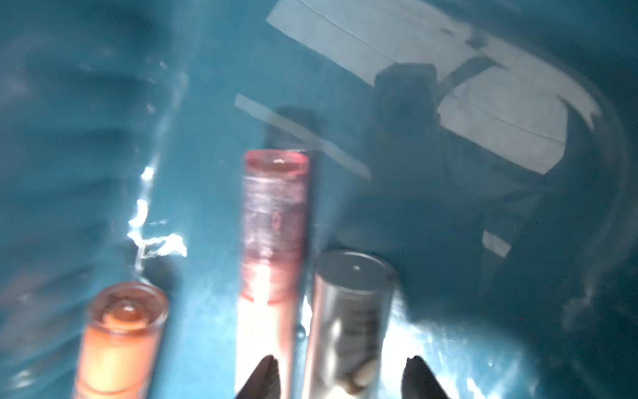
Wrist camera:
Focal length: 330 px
From where this photo was taken, how far away is point <67, 320>?
11.9 cm
Estimate how far from the lens point <543, 321> is.
9.1 cm
How distant is point <508, 392> from point <67, 320>?
14.3 cm
